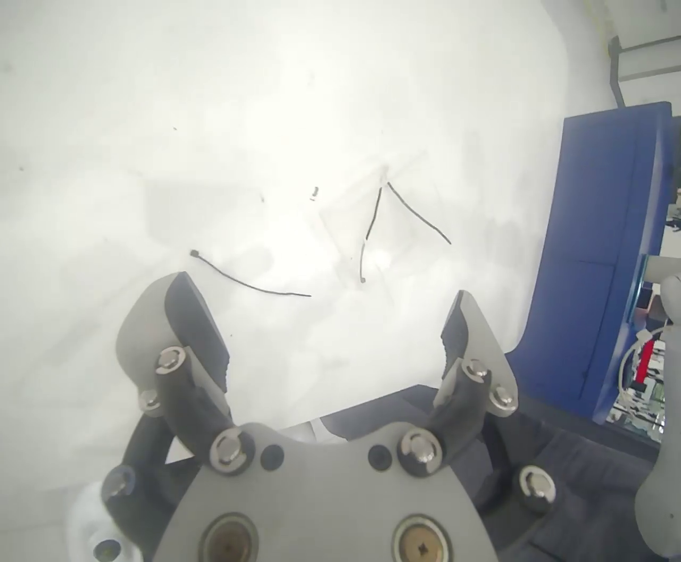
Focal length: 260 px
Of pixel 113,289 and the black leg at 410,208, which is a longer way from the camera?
The black leg at 410,208

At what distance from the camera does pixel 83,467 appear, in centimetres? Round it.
Approximately 15 centimetres

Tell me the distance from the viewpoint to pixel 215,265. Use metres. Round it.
Approximately 0.17 metres

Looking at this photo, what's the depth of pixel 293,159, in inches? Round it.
Approximately 7 inches

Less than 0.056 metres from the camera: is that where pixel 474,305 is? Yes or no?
No

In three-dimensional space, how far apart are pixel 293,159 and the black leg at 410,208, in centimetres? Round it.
Approximately 14 centimetres

